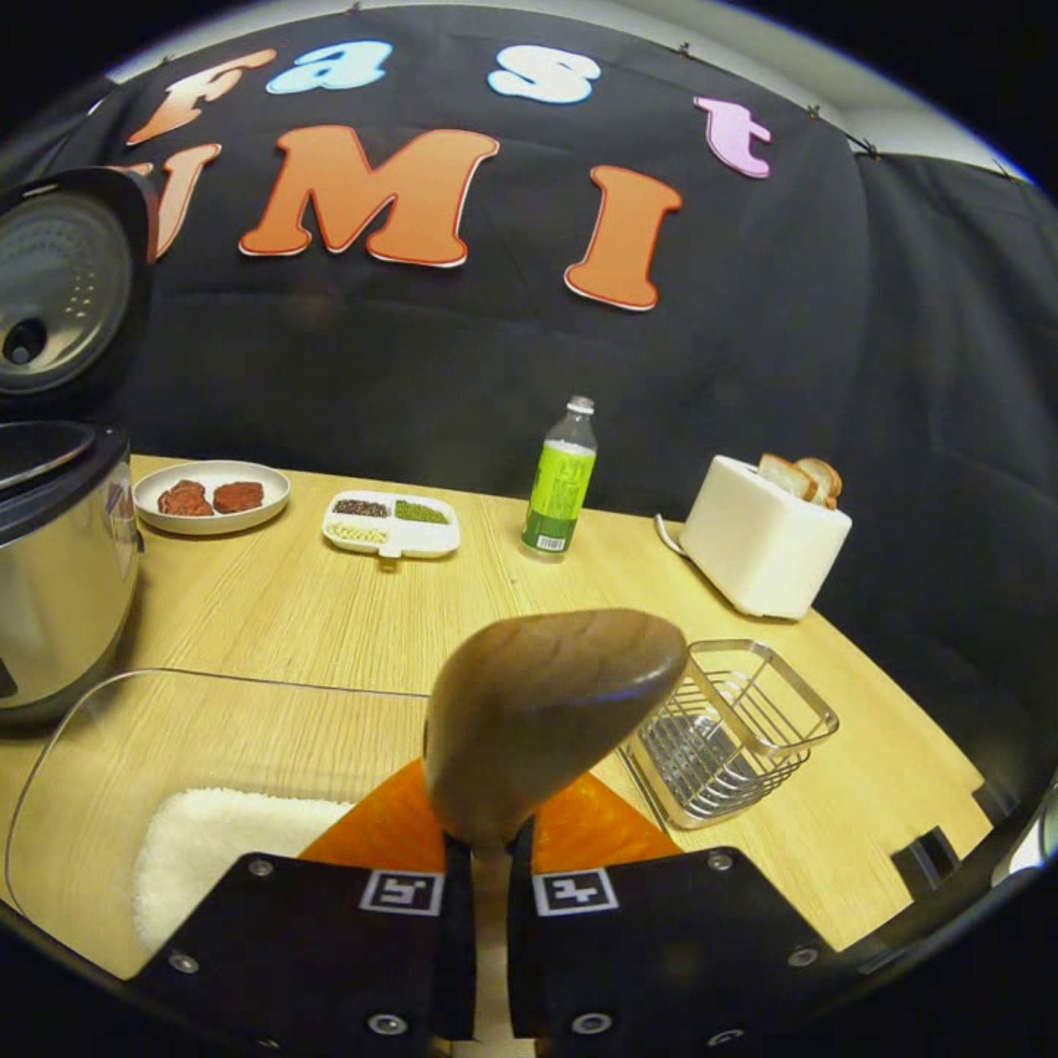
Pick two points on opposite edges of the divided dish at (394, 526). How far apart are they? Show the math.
Real span ≈ 16.3 cm
Edge pixels: (324, 518), (460, 534)
Apparent span = √((460 − 324)² + (534 − 518)²) = 137 px
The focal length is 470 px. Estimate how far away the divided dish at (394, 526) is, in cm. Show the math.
Depth = focal length × real span ÷ apparent span = 470 × 16.3 ÷ 137 = 55.9 cm
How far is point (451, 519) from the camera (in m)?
0.590
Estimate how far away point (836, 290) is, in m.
0.614
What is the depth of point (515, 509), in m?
0.715
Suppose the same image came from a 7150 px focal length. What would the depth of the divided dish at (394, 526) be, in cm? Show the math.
Depth = focal length × real span ÷ apparent span = 7150 × 16.3 ÷ 137 = 850.7 cm
